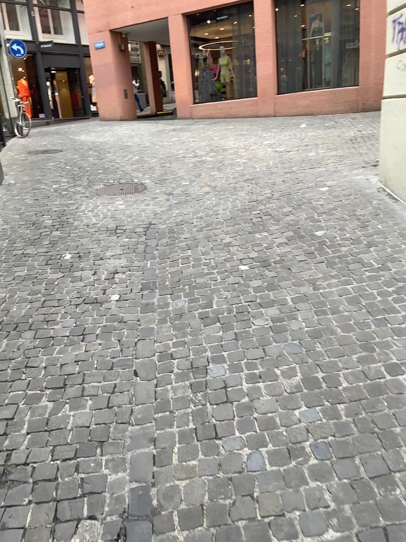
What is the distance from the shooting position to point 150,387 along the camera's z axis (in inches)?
93.1

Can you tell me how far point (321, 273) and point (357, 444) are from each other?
5.11 feet

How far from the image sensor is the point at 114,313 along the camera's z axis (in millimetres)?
3135

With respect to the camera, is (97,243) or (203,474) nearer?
(203,474)

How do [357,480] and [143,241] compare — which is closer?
[357,480]

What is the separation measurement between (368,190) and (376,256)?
62.9 inches

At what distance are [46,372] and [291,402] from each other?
4.50ft

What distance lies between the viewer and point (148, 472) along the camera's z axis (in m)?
1.87

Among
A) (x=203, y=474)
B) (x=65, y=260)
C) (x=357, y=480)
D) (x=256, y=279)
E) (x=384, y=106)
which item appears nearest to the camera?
(x=357, y=480)

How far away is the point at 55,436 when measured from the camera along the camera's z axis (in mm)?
2102

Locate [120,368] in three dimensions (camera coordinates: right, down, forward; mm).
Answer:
(-460, 583, 2545)

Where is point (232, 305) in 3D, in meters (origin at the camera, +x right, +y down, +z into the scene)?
(0.21, 0.27, 3.04)

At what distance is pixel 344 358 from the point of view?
237 cm

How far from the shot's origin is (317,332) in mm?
2607

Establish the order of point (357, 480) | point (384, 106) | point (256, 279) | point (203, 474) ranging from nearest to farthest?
point (357, 480) → point (203, 474) → point (256, 279) → point (384, 106)

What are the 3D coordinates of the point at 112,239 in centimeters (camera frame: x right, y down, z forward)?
(-90, -26, 450)

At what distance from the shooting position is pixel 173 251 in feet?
13.3

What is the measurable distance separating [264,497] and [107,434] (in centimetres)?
78

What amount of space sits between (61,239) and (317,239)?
2.53 m

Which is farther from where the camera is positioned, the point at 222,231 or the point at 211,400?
the point at 222,231

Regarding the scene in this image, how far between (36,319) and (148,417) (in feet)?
4.39

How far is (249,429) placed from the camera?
201 cm

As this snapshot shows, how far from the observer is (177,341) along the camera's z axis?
2.74m
